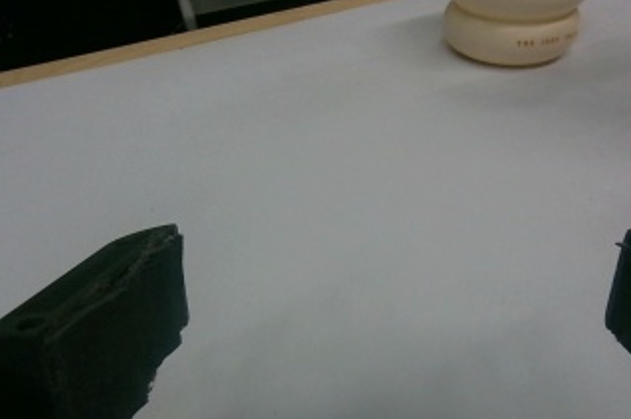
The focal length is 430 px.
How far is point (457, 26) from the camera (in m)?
0.322
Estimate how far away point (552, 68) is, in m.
0.317
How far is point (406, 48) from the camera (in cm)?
35.3
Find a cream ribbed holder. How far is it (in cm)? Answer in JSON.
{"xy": [509, 26], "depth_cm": 29.8}
